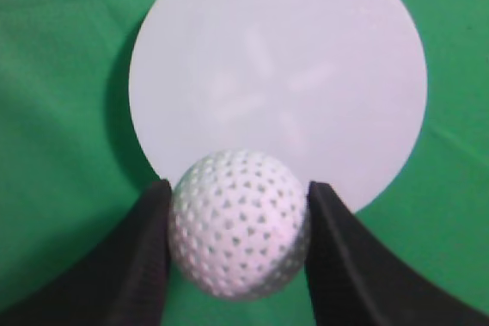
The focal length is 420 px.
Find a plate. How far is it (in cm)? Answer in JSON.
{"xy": [304, 24], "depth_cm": 17.2}
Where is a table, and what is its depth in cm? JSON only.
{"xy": [29, 86], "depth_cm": 20.7}
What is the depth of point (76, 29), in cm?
19.9
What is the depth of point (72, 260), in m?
0.212
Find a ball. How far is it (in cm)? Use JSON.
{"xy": [239, 225], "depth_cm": 10.0}
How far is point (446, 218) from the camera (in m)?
0.175
